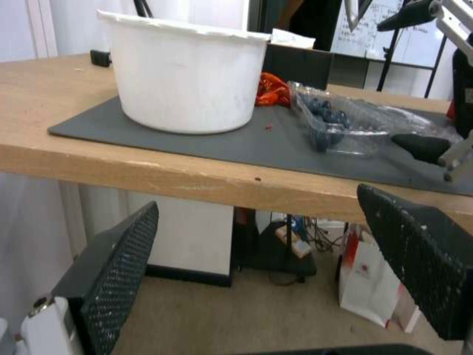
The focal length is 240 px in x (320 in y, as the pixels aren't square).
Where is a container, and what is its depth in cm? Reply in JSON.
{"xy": [187, 78], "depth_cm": 25.3}
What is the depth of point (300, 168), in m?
0.251
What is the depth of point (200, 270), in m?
1.134
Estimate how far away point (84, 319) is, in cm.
6.2
